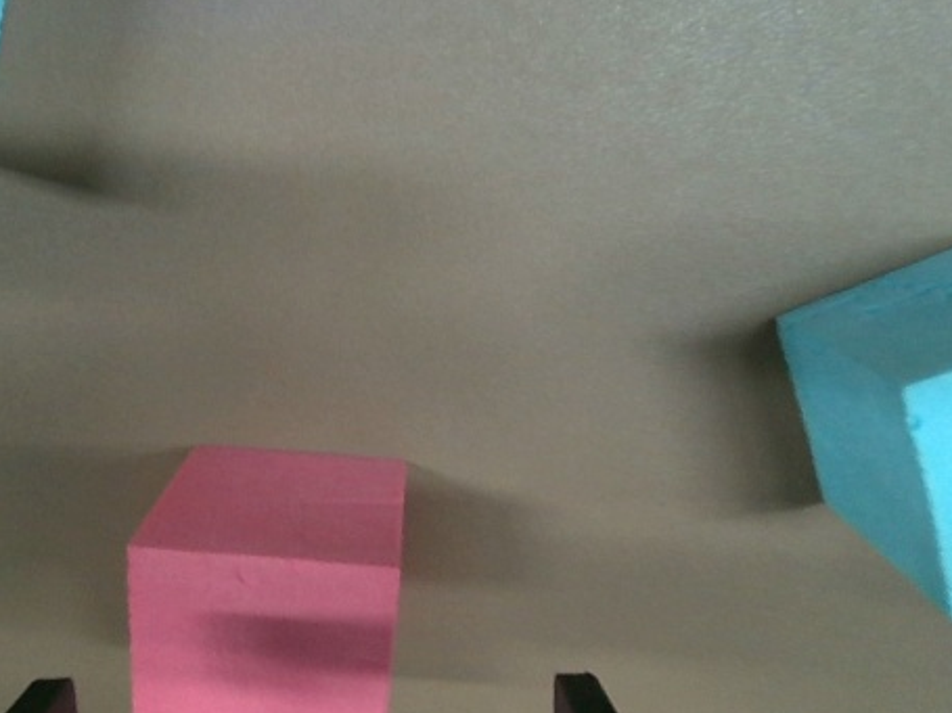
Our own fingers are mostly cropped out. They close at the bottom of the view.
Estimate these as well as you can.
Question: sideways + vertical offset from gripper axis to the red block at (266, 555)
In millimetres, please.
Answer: left: 11, up: 25

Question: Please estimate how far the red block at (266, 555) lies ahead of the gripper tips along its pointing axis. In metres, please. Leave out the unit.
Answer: 0.008

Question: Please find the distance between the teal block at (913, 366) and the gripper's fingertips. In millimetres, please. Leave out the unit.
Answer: 136

